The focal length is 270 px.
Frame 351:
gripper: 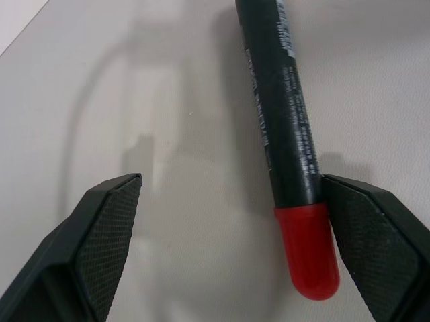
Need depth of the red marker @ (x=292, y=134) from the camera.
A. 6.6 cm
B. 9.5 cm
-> B. 9.5 cm
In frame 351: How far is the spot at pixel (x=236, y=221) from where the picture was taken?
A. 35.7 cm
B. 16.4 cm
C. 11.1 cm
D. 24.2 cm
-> C. 11.1 cm
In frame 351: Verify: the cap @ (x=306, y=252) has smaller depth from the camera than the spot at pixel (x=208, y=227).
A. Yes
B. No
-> A. Yes
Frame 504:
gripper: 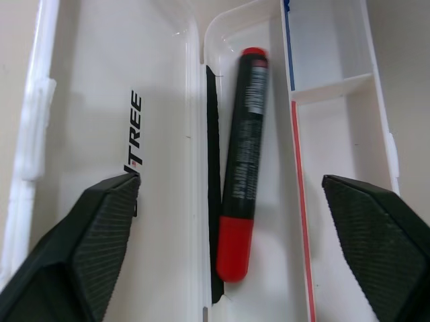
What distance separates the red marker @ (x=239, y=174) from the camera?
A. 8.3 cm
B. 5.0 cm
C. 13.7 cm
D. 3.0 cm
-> C. 13.7 cm
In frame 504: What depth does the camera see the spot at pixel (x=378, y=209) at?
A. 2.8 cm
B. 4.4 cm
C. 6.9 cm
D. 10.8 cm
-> C. 6.9 cm
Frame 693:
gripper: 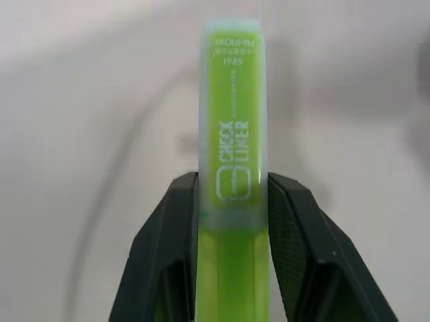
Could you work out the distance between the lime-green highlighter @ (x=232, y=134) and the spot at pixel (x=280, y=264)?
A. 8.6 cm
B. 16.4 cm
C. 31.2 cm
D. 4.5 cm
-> D. 4.5 cm
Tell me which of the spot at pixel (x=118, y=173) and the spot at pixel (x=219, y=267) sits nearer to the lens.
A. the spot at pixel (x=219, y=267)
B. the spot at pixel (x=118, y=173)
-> A. the spot at pixel (x=219, y=267)
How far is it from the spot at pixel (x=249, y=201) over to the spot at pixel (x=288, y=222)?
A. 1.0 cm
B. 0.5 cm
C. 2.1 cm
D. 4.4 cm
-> C. 2.1 cm
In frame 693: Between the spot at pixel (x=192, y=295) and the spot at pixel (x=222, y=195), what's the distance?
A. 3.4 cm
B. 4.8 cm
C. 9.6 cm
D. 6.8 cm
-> A. 3.4 cm
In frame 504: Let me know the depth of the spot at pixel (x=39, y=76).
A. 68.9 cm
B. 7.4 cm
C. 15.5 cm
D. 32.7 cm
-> B. 7.4 cm
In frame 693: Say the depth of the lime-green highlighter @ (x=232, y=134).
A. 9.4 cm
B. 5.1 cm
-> A. 9.4 cm
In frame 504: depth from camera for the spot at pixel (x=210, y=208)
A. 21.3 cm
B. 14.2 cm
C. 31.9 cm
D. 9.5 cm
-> B. 14.2 cm
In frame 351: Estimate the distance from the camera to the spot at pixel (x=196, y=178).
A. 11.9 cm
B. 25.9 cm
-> A. 11.9 cm
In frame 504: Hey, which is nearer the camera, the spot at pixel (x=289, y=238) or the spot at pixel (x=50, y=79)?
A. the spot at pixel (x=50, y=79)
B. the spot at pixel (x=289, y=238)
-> A. the spot at pixel (x=50, y=79)
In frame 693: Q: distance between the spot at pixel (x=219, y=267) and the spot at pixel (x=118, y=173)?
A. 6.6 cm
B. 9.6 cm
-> B. 9.6 cm
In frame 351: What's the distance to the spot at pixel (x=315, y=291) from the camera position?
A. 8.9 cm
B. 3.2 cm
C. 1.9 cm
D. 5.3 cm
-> A. 8.9 cm
